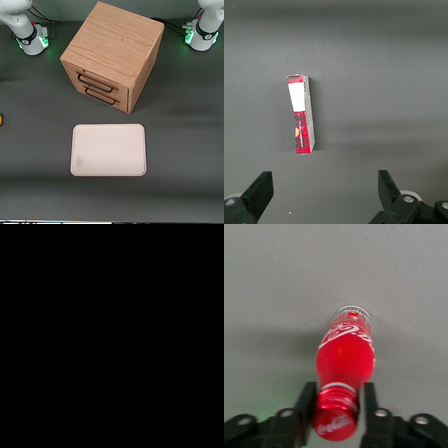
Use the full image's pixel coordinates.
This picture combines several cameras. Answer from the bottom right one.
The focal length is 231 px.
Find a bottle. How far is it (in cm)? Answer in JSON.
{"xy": [343, 352], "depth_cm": 16.6}
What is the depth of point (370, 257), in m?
0.281
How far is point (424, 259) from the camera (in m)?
0.280
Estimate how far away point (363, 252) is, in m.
0.280
